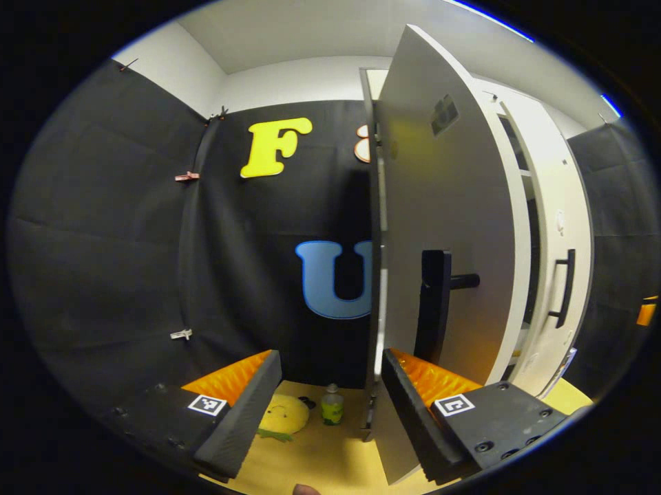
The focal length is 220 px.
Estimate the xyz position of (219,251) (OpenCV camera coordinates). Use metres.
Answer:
(-0.423, 0.016, 0.769)

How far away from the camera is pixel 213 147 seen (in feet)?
2.648

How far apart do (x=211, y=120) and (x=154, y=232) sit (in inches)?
27.42

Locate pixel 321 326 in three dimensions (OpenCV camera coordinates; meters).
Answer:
(-0.032, 0.325, 0.746)

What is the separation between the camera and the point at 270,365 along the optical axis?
0.401ft

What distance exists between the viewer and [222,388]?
83mm

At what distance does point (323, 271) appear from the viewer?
0.755 m

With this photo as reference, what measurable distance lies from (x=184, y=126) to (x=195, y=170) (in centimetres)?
25.0

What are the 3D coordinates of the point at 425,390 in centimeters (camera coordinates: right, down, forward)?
(4.7, 8.1, 7.9)

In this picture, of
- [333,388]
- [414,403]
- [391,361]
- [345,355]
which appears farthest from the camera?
[345,355]

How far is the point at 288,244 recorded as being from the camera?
76.9 centimetres

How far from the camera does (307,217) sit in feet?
2.519

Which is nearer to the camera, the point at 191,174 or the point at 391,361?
the point at 391,361

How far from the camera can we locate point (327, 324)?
74.5 cm

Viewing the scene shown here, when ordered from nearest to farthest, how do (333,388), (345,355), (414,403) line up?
1. (414,403)
2. (333,388)
3. (345,355)

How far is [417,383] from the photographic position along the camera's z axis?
3.46 inches

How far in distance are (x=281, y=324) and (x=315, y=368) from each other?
0.244m

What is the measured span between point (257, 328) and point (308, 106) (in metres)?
1.084

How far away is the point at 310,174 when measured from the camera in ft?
2.545

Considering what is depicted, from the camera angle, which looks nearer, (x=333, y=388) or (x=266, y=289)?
(x=333, y=388)

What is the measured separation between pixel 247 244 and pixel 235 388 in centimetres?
74.5

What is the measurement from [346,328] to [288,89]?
1262 mm
